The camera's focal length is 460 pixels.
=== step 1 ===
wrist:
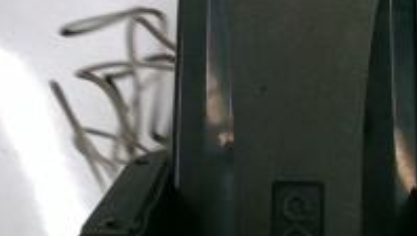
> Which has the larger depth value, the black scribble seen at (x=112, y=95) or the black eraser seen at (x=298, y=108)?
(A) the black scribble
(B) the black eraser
A
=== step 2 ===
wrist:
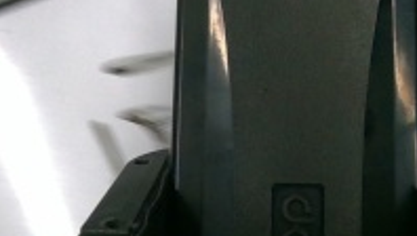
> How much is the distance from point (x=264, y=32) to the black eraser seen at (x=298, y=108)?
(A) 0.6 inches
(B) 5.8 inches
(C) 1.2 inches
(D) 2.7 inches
A
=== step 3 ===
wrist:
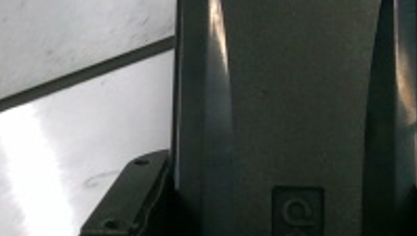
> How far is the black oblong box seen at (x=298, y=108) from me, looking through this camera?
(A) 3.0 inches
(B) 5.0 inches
A
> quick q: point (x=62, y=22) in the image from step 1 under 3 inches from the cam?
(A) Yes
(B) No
B
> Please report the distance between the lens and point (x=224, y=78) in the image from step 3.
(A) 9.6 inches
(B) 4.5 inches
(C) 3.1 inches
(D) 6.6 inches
C
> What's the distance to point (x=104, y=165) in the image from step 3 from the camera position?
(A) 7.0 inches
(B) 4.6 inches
B
